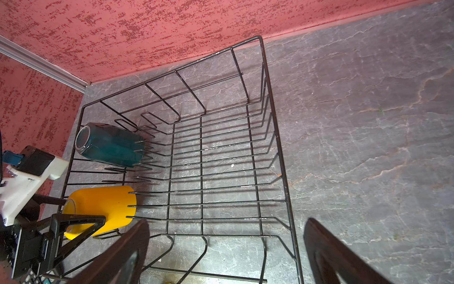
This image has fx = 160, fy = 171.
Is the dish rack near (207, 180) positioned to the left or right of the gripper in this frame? Confirmed: left.
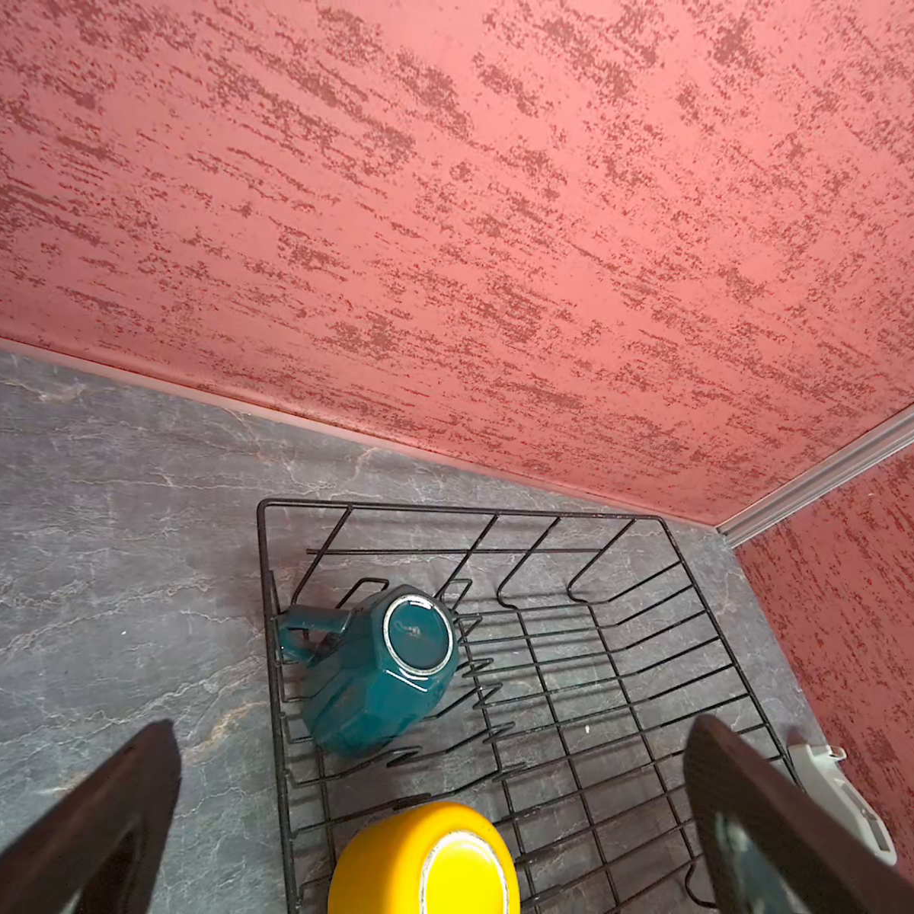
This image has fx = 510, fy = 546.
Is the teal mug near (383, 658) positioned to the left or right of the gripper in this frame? Confirmed: left.
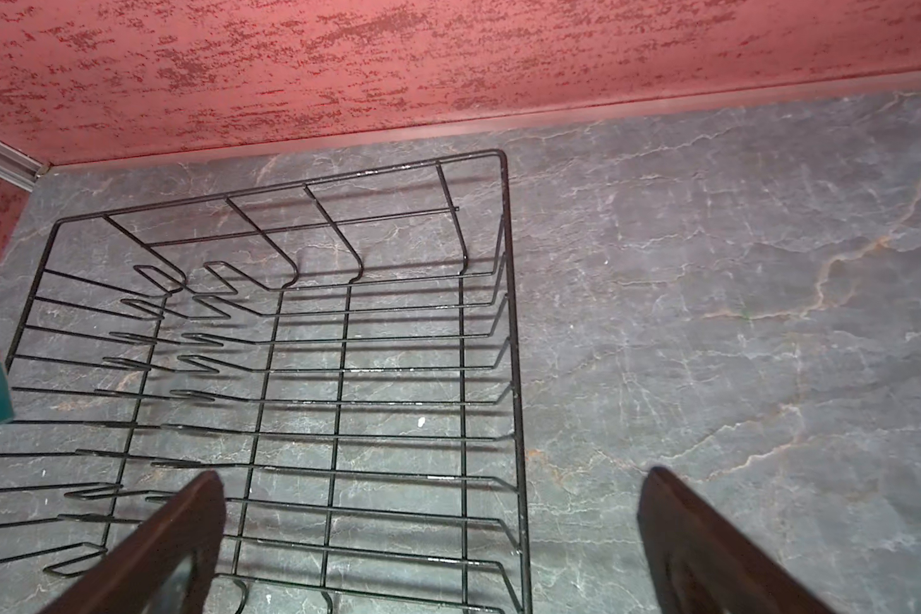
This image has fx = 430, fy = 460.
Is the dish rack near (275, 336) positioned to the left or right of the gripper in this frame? Confirmed: left.
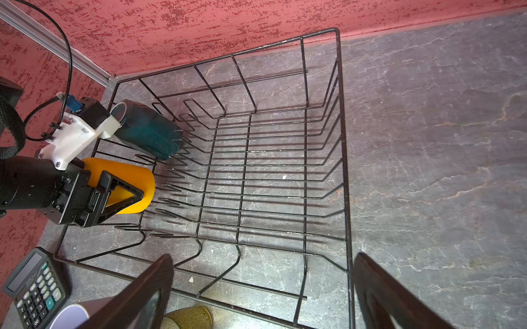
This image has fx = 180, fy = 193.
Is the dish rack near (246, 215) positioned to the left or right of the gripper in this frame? Confirmed: left.
